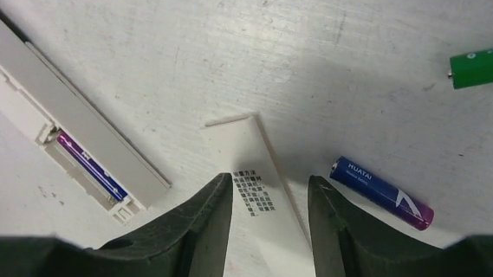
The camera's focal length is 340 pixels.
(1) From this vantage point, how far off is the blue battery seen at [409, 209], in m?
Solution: 0.134
